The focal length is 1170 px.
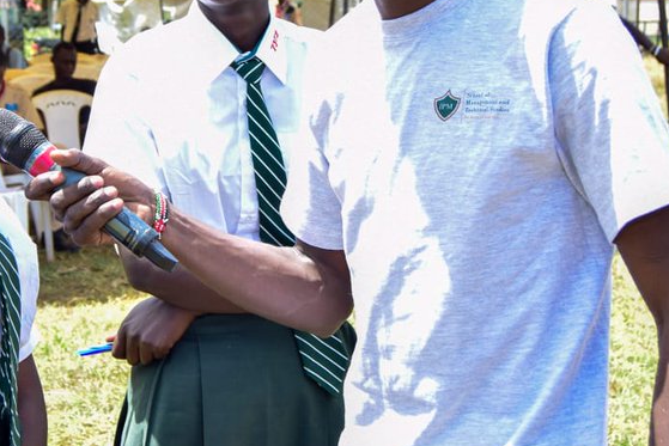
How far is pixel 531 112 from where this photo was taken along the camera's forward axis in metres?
1.64

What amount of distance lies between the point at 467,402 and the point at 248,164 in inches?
39.1

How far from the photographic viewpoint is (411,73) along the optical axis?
175 cm

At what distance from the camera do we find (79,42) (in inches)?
676

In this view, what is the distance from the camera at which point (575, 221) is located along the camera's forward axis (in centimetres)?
168

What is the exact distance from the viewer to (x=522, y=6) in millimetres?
1698

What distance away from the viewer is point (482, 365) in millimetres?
1690

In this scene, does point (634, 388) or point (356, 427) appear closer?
point (356, 427)

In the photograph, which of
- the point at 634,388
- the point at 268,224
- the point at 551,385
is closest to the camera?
the point at 551,385

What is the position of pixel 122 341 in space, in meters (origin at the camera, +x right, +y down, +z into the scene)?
(-0.46, 0.26, 2.52)

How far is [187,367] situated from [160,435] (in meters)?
0.15

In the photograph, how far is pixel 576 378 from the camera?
1713 mm

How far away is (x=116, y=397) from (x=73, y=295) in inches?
89.1

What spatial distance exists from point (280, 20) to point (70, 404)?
3.16m

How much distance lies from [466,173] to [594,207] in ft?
0.58

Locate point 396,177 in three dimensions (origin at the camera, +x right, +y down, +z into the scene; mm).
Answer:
(91, -68, 1755)

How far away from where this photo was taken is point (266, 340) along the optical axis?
252 centimetres

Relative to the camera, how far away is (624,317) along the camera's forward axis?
725 centimetres

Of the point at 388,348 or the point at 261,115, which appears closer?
the point at 388,348

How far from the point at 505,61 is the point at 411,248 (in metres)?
0.30

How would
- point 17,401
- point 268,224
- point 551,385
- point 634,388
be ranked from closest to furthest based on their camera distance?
1. point 551,385
2. point 17,401
3. point 268,224
4. point 634,388

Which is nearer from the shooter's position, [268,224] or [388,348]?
[388,348]

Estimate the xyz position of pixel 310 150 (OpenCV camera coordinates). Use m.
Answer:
(-0.04, -0.12, 1.99)
